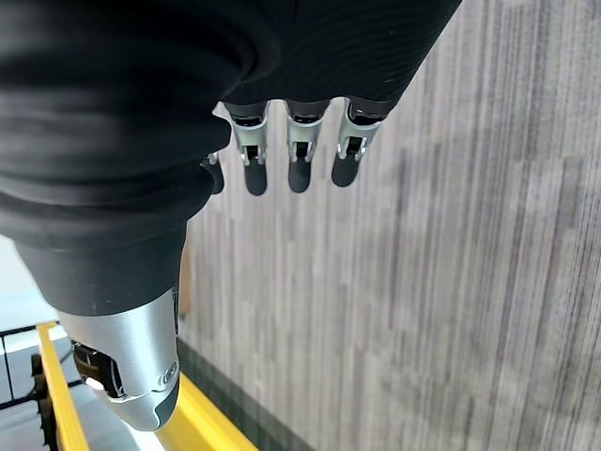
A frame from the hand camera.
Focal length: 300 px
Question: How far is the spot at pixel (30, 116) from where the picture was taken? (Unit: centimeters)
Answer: 4.2 cm

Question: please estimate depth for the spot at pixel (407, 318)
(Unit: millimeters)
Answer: 423 mm

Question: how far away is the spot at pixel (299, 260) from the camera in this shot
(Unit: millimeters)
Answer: 565 mm

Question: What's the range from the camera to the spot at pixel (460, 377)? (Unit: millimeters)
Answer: 384 mm

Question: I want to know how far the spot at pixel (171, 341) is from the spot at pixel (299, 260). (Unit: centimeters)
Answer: 48.7 cm

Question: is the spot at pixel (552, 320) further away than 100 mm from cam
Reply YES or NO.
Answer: YES

